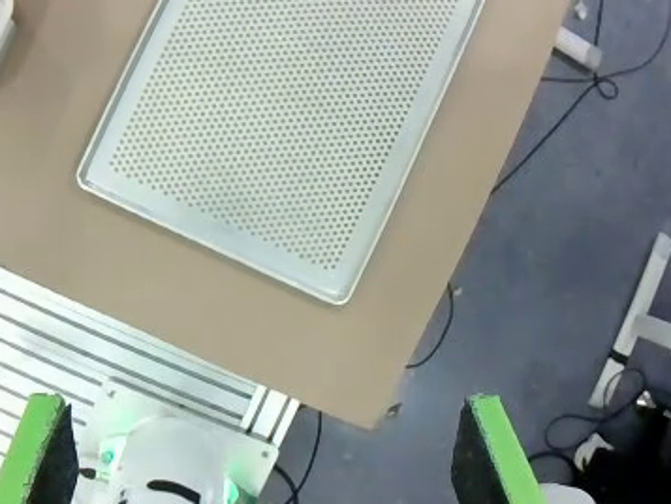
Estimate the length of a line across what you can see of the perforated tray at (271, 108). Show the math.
Actual size ≈ 30.4 cm
Edge pixels: (157, 10), (422, 137)
Apparent size = √((422 - 157)² + (137 - 10)²) = 294 px
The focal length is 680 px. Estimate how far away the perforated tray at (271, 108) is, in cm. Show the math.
Distance = focal length × actual size / apparent size = 680 × 30.4 / 294 = 70.3 cm
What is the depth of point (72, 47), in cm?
67.0
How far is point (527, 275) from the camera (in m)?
1.651
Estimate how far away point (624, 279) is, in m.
1.676
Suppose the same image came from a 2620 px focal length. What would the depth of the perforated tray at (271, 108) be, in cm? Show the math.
Distance = focal length × actual size / apparent size = 2620 × 30.4 / 294 = 270.9 cm
